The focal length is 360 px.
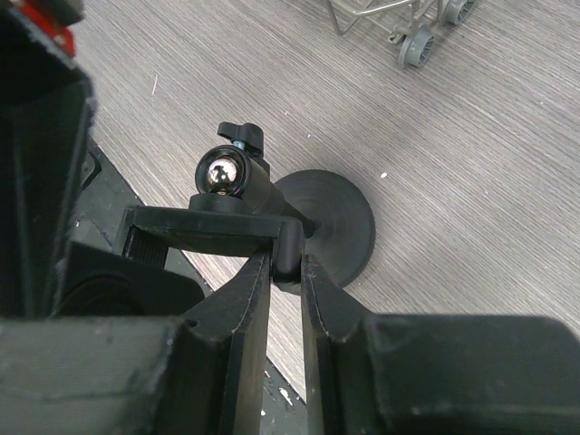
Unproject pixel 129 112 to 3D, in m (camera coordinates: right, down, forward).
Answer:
(-0.188, -0.121, 0.409)

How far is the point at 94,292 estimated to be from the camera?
0.101 m

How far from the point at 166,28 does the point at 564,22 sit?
389mm

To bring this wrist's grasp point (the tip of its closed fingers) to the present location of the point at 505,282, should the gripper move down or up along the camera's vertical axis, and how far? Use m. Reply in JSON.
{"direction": "down", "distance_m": 0.032}

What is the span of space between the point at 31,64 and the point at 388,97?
29.5cm

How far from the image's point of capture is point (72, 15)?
7.4 centimetres

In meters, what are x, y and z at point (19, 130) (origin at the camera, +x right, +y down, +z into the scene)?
(-0.055, -0.017, 0.071)

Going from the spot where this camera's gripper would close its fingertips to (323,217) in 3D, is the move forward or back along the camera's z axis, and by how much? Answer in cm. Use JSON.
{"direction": "forward", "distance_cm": 15.7}

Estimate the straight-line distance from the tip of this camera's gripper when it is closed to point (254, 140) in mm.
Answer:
60

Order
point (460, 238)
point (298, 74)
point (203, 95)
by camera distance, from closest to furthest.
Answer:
point (460, 238), point (298, 74), point (203, 95)

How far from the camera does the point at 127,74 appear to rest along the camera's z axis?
16.44 inches

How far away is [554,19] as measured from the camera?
28.2 centimetres

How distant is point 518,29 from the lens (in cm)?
28.9

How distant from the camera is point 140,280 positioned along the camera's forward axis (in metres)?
0.117

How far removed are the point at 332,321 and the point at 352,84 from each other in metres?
0.296

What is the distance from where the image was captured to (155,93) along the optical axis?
40.1cm

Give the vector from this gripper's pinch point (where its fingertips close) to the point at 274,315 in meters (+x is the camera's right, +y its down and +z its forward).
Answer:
(-0.013, 0.072, 0.174)

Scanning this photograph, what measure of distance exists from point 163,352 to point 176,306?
101 mm

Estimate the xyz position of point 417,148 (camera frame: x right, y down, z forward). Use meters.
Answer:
(0.108, -0.059, 0.303)

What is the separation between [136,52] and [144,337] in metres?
0.469

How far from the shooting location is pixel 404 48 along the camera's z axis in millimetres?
285

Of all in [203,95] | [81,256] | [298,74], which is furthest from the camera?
[203,95]

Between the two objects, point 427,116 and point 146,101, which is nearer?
point 427,116

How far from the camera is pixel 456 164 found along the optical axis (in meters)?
0.292

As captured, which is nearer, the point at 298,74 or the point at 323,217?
the point at 323,217

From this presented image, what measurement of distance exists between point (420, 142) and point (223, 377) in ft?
0.950

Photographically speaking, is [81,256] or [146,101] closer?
[81,256]
